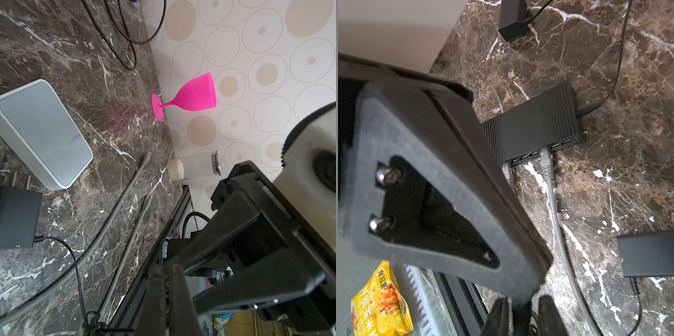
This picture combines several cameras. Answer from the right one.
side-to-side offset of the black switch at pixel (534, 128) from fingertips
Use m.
That's 0.015 m right.
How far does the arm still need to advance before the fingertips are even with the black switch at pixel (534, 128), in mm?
Approximately 202 mm.
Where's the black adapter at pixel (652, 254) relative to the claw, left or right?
I'd say right.
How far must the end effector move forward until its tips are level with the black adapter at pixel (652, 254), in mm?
The black adapter at pixel (652, 254) is 77 mm ahead.
